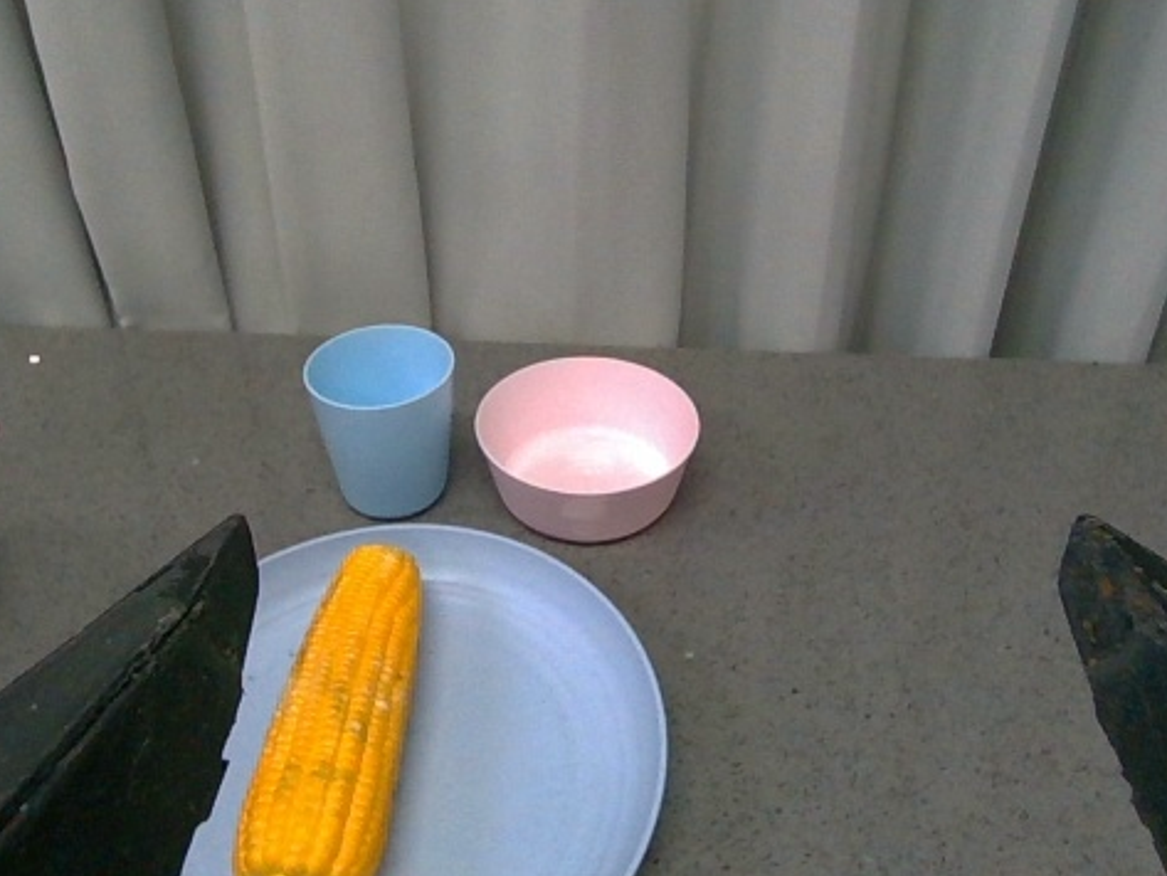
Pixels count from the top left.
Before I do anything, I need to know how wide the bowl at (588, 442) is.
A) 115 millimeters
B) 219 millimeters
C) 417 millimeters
A) 115 millimeters
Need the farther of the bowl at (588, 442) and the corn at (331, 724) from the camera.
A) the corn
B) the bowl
B) the bowl
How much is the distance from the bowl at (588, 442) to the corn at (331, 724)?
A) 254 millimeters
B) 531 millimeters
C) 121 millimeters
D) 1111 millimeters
A) 254 millimeters
